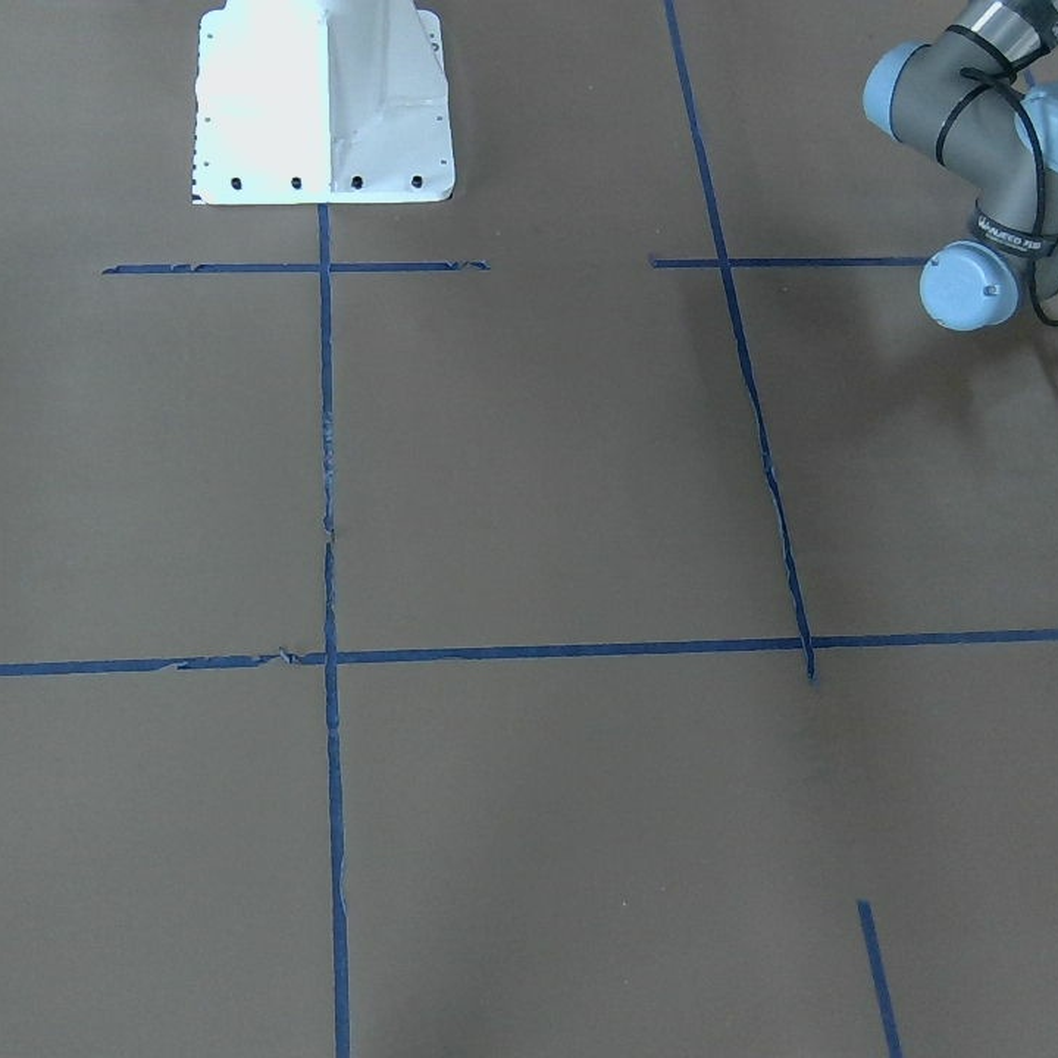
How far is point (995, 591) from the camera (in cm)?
88.5
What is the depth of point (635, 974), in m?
0.749
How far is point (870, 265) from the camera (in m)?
1.024
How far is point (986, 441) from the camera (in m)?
0.951
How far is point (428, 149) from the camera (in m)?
1.053
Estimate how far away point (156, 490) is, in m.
0.888
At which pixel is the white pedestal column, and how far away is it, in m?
(301, 103), 0.995 m
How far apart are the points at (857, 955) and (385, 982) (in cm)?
35.2
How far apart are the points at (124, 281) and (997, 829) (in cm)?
89.5
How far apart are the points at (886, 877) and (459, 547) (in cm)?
42.3
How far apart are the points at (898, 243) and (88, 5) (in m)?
0.907
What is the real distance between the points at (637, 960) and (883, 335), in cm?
64.0
